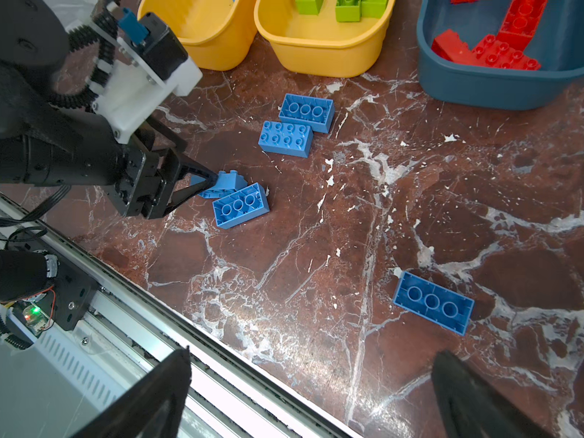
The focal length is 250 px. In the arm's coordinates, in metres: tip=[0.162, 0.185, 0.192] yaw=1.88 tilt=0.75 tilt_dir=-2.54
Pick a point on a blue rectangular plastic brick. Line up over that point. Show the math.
Blue rectangular plastic brick: at (423, 297)
Going straight down, the gripper lands at: (349, 311)
Gap right in the picture ≈ 0.074 m
Gap up in the picture ≈ 0.015 m
Picture right, in the arm's axes = (cos(yaw), sin(yaw)) = (cos(1.88), sin(1.88)) = (-0.304, 0.953)
Picture up, in the arm's axes = (-sin(yaw), cos(yaw)) = (-0.953, -0.304)
Move = gap right × picture right + gap up × picture up = 0.074 × (-0.304, 0.953) + 0.015 × (-0.953, -0.304) = (-0.037, 0.066) m
Goal = tip + move = (0.162, 0.185) + (-0.037, 0.066) = (0.125, 0.251) m
Distance to move = √((-0.037)² + 0.066²) = 0.076 m
Lined up before moving (within 0.02 m)? 0.076 ≥ 0.02, so no
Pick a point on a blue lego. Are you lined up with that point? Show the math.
Blue lego: at (245, 204)
Going straight down, the gripper lands at: (349, 311)
Gap right in the picture ≈ -0.120 m
Gap up in the picture ≈ 0.118 m
Picture right, in the arm's axes = (cos(yaw), sin(yaw)) = (cos(1.88), sin(1.88)) = (-0.304, 0.953)
Picture up, in the arm's axes = (-sin(yaw), cos(yaw)) = (-0.953, -0.304)
Move = gap right × picture right + gap up × picture up = -0.120 × (-0.304, 0.953) + 0.118 × (-0.953, -0.304) = (-0.076, -0.150) m
Goal = tip + move = (0.162, 0.185) + (-0.076, -0.150) = (0.086, 0.035) m
Distance to move = √((-0.076)² + (-0.150)²) = 0.168 m
Lined up (within 0.02 m)? 0.168 ≥ 0.02, so no
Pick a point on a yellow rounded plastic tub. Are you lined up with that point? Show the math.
Yellow rounded plastic tub: at (321, 46)
Going straight down, the gripper lands at: (349, 311)
Gap right in the picture ≈ -0.013 m
Gap up in the picture ≈ 0.265 m
Picture right, in the arm's axes = (cos(yaw), sin(yaw)) = (cos(1.88), sin(1.88)) = (-0.304, 0.953)
Picture up, in the arm's axes = (-sin(yaw), cos(yaw)) = (-0.953, -0.304)
Move = gap right × picture right + gap up × picture up = -0.013 × (-0.304, 0.953) + 0.265 × (-0.953, -0.304) = (-0.249, -0.093) m
Goal = tip + move = (0.162, 0.185) + (-0.249, -0.093) = (-0.087, 0.092) m
Distance to move = √((-0.249)² + (-0.093)²) = 0.266 m
Lined up (within 0.02 m)? 0.266 ≥ 0.02, so no
